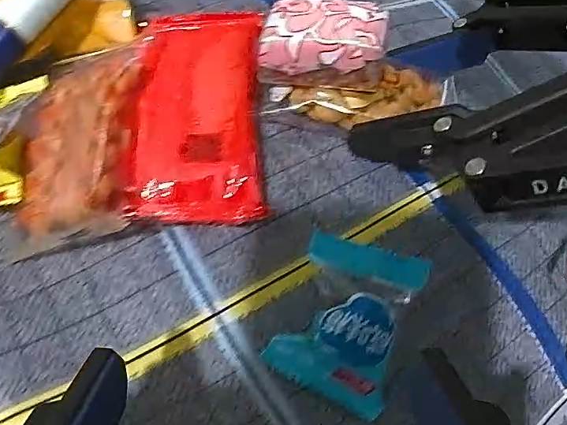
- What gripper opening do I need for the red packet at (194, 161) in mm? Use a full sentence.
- Side to side, the width of the red packet at (194, 161) is about 47 mm.
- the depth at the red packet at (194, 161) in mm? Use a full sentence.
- The red packet at (194, 161) is at a depth of 176 mm.
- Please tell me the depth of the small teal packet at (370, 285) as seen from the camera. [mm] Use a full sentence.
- The image puts the small teal packet at (370, 285) at a depth of 157 mm.
